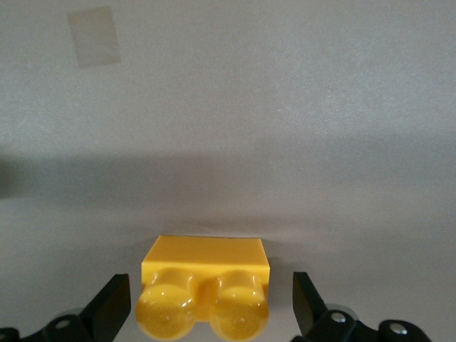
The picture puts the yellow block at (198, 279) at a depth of 13.4 cm.
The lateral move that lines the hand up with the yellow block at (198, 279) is 0.5 cm left.
